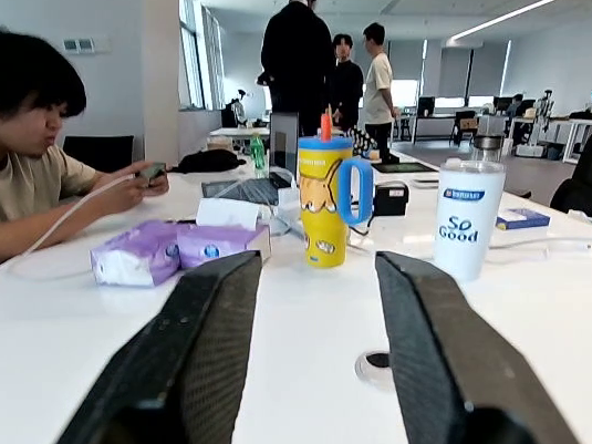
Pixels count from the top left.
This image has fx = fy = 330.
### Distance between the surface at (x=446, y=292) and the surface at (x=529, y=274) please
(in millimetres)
542

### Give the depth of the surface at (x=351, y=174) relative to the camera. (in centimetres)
48.4

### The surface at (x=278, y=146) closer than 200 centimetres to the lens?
yes

